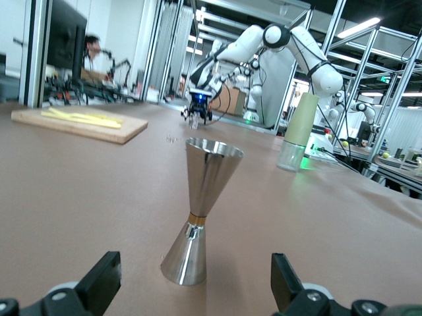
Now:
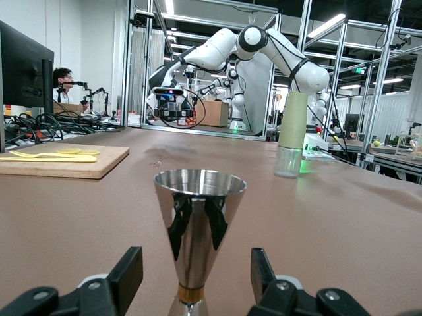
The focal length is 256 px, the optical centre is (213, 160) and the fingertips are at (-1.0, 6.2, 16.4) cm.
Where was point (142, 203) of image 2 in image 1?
[158, 169]
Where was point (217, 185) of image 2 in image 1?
[225, 152]
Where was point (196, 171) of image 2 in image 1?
[212, 142]
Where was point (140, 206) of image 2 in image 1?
[156, 170]
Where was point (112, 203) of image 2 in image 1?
[133, 164]
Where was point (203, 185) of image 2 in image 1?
[216, 149]
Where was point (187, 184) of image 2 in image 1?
[205, 148]
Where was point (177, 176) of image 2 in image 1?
[199, 142]
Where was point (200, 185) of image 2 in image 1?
[214, 149]
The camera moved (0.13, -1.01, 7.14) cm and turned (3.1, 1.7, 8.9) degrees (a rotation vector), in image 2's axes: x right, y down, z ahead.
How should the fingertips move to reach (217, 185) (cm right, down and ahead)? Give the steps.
In image 1: (225, 152)
Lens distortion: small
Without the rotation = (225, 152) rotated by (-3.1, -1.7, -8.9) degrees = (217, 165)
Disparity in y = 165 - 185 = -20 px
Pixels from centre = 165 - 160 = 5 px
Depth = (focal length * move down - pixels from centre * move ahead) / disparity = (256 * (-1.01) - 5 * 7.14) / (-20) = (-258.56 - 35.7) / (-20) = -294.26 / (-20) = 14.7 cm
Right of the camera = (x - centre x) * depth / focal length = (217 - 213) * 14.7 / 256 = 0.2 cm
Down from the camera = (y - centre y) * depth / focal length = (185 - 160) * 14.7 / 256 = 1.4 cm
From the fingertips = (right, down, depth) - fingertips = (0.2, 1.4, 14.7) - (-1.0, 6.2, 16.4) = (1.2, -4.8, -1.7) cm
Is that point where the fingertips would close? no
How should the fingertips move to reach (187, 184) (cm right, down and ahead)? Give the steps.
In image 1: (205, 148)
Lens distortion: small
Without the rotation = (205, 148) rotated by (-3.1, -1.7, -8.9) degrees = (197, 164)
Disparity in y = 164 - 184 = -20 px
Pixels from centre = 164 - 160 = 4 px
Depth = (focal length * move down - pixels from centre * move ahead) / disparity = (256 * (-1.01) - 4 * 7.14) / (-20) = (-258.56 - 28.56) / (-20) = -287.12 / (-20) = 14.4 cm
Right of the camera = (x - centre x) * depth / focal length = (187 - 213) * 14.4 / 256 = -1.5 cm
Down from the camera = (y - centre y) * depth / focal length = (184 - 160) * 14.4 / 256 = 1.4 cm
From the fingertips = (right, down, depth) - fingertips = (-1.5, 1.4, 14.4) - (-1.0, 6.2, 16.4) = (-0.5, -4.8, -2.0) cm
Is that point where the fingertips would close? no
